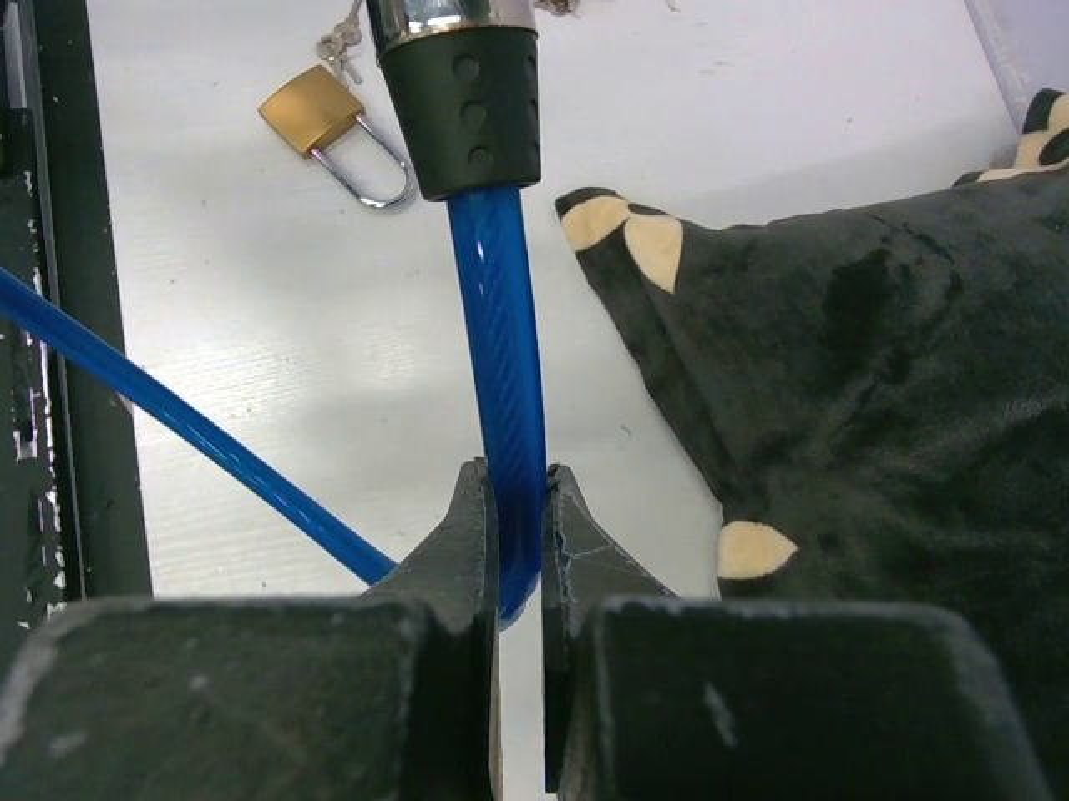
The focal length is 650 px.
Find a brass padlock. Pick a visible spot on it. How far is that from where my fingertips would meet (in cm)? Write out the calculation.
Where the fingertips would meet: pixel (526, 476), depth: about 14.9 cm
Brass padlock: pixel (313, 109), depth: about 44.4 cm
Ahead = object depth - fingertip depth = 44.4 - 14.9 = 29.5 cm
Right of the fingertips: about -15.0 cm
Down from the fingertips: about -21.8 cm
Distance = sqrt(ahead^2 + right^2 + down^2) = sqrt(29.5^2 + (-15.0)^2 + (-21.8)^2) = 39.6 cm
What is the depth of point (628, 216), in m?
0.426
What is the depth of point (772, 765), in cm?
3.0
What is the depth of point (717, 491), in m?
0.410
